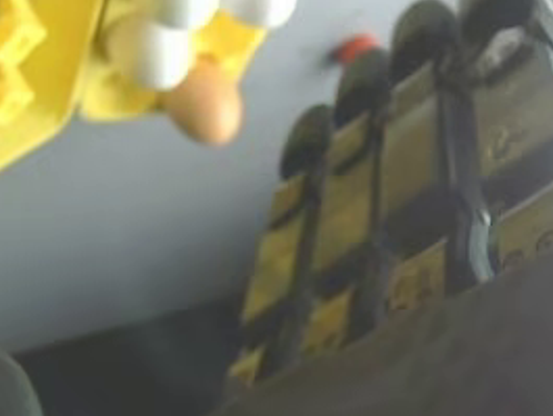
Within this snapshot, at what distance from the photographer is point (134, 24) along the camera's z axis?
0.28 m

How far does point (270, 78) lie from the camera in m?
0.41

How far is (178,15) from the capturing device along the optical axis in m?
0.26

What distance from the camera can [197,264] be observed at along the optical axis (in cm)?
57.4

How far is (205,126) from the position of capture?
302 millimetres

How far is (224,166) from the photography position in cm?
48.1
